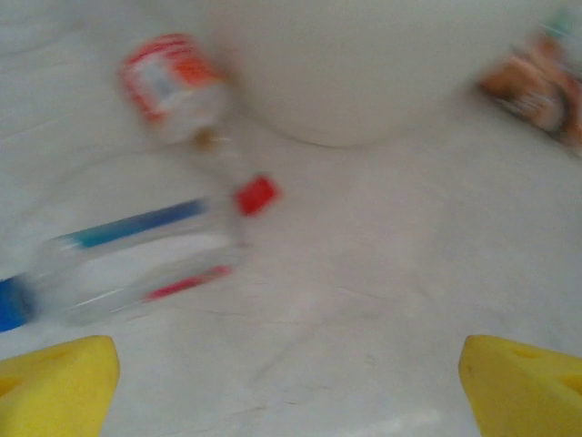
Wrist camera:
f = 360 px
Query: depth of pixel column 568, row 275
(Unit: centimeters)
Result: In this image, the depth of pixel column 568, row 275 is roughly 32.4 cm.
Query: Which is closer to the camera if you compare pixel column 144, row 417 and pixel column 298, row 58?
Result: Comparing pixel column 144, row 417 and pixel column 298, row 58, the smaller distance from the camera belongs to pixel column 298, row 58.
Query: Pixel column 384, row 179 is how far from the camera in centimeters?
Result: Measured from the camera, pixel column 384, row 179 is 30.8 cm away.
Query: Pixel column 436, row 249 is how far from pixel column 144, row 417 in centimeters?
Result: The Euclidean distance from pixel column 144, row 417 to pixel column 436, row 249 measures 25.7 cm.
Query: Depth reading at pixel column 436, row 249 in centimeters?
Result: In this image, the depth of pixel column 436, row 249 is roughly 30.4 cm.
